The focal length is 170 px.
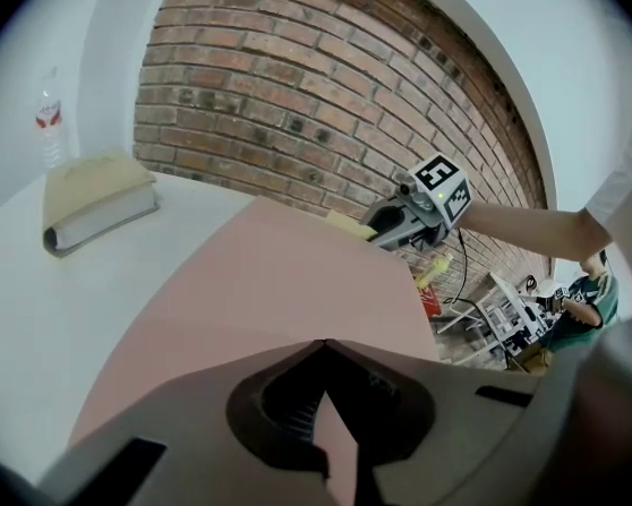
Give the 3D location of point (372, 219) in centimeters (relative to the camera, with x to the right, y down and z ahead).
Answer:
(9.3, -5.7, 27.4)

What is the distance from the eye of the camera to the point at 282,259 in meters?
0.152

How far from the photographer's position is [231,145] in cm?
41.5

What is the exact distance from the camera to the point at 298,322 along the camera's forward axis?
0.124 metres

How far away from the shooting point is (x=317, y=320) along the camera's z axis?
5.06 inches

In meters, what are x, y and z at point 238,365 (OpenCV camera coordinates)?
(-0.036, 0.051, 0.066)

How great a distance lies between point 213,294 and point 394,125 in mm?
595

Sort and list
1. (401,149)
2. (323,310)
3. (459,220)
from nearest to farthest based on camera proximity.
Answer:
(323,310) < (459,220) < (401,149)

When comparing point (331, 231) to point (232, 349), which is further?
point (331, 231)

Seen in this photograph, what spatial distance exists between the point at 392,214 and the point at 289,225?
0.590 ft

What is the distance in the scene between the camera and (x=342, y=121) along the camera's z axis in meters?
0.408

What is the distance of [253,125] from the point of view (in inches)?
15.36

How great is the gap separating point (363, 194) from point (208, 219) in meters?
0.481

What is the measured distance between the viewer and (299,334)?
0.119 m

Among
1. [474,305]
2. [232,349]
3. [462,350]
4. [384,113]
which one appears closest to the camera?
[232,349]

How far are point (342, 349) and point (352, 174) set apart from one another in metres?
0.532

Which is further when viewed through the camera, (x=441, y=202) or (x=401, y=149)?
(x=401, y=149)

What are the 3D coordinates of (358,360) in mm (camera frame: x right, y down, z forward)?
(20, 52, 73)

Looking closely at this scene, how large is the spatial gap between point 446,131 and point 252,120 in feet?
1.997

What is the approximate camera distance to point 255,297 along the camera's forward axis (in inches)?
4.90

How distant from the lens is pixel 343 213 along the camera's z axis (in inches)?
23.71

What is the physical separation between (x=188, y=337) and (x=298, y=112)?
51.9 centimetres

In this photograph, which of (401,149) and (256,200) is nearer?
(256,200)
